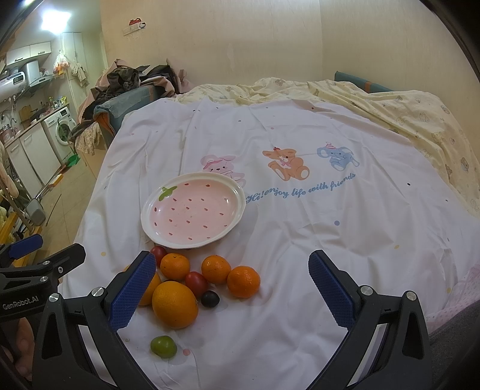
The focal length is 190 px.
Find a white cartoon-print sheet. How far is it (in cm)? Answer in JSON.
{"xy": [300, 210], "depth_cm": 33.4}
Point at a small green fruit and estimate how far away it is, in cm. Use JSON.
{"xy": [163, 345], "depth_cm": 15.4}
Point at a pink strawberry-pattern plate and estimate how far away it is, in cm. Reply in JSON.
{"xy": [236, 192], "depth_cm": 36.1}
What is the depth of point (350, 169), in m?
0.384
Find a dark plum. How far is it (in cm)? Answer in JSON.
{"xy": [209, 298], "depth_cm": 21.4}
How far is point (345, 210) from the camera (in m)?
0.310
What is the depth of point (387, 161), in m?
0.391
